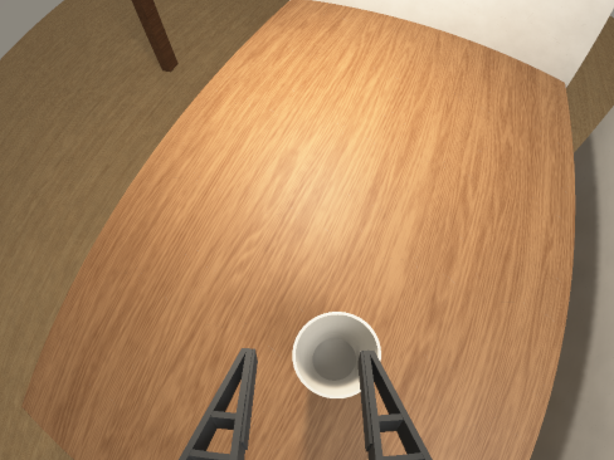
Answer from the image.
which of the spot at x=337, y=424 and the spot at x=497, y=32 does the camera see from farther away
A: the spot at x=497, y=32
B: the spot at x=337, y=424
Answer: A
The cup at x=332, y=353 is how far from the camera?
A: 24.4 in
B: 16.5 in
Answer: B
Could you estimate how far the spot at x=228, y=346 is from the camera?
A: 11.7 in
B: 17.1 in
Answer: B
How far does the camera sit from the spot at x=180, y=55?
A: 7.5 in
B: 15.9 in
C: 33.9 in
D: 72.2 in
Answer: D
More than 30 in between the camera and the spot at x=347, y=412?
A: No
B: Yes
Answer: A
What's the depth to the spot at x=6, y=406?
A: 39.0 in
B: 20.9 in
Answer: A
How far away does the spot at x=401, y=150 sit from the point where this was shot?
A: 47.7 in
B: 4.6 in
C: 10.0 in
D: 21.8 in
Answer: D
